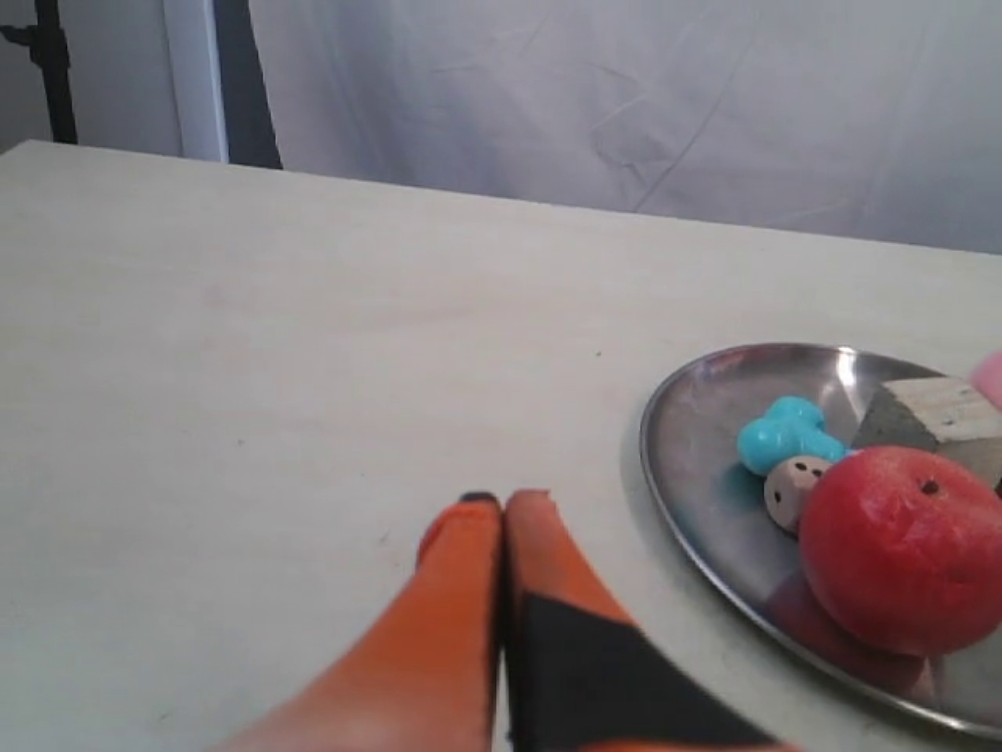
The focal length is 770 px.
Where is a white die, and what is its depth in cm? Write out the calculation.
Pixel: (791, 481)
Edges: (773, 520), (806, 456)
Apparent size = √((806 − 773)² + (520 − 456)²) = 72 px
Actual size ≈ 3.5 cm
Distance from the camera = focal length × actual size / apparent size = 770 × 3.5 / 72 = 37.4 cm
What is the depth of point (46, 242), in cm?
53.4
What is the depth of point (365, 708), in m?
0.064
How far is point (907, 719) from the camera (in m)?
0.295
